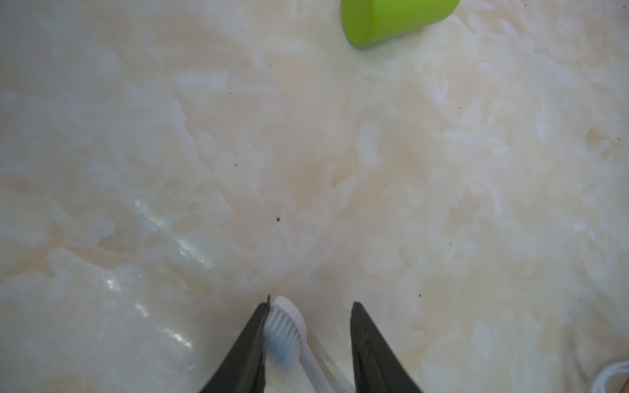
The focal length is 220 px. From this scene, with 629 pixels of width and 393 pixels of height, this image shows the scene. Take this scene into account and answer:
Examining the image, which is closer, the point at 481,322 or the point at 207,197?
the point at 207,197

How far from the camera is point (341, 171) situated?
115 mm

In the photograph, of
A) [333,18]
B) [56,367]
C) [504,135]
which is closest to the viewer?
[56,367]

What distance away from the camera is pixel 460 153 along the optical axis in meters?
0.134

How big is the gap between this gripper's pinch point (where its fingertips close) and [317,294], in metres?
0.013

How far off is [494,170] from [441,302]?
84 mm

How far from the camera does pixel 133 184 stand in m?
0.092

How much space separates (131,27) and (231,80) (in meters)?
0.046

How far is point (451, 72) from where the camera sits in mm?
136

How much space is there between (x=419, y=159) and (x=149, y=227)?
13.8cm

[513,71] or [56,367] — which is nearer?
[56,367]

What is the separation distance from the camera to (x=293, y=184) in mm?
108

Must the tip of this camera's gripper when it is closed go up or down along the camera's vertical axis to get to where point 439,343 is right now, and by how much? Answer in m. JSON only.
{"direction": "down", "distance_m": 0.028}

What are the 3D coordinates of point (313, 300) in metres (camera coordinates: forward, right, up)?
(0.107, 0.001, -0.049)

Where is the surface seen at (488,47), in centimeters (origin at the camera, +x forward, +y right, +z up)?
(14.5, 11.7, 8.8)

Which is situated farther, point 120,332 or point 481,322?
point 481,322

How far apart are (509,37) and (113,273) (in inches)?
10.17

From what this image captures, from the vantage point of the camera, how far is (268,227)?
0.104 metres

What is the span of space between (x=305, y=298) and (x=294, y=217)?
3.7 centimetres

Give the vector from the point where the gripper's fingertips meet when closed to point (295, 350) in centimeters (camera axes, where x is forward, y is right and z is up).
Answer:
(0.2, -0.7, -1.5)

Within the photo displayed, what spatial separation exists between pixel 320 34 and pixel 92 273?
0.477ft

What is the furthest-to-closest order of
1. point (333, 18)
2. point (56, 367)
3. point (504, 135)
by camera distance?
point (504, 135) > point (333, 18) > point (56, 367)

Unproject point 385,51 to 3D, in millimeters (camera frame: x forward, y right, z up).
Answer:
(126, 42, 75)

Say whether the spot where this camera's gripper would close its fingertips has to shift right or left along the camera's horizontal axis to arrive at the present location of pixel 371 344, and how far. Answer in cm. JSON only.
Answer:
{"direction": "right", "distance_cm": 1.9}

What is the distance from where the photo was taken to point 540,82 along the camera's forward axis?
0.505ft

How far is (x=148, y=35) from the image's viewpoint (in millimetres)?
98

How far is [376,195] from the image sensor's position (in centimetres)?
11.9
